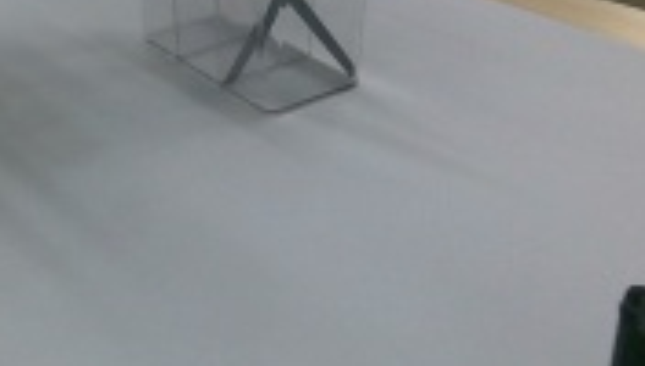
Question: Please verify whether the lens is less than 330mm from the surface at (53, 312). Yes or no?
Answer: Yes.

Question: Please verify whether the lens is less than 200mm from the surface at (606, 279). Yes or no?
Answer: No.

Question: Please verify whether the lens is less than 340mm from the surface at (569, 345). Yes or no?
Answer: Yes.

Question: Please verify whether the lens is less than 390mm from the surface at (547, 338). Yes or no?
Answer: Yes.

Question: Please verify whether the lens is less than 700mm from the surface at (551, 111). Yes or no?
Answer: Yes.

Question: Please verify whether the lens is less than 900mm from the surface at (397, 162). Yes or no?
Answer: Yes.

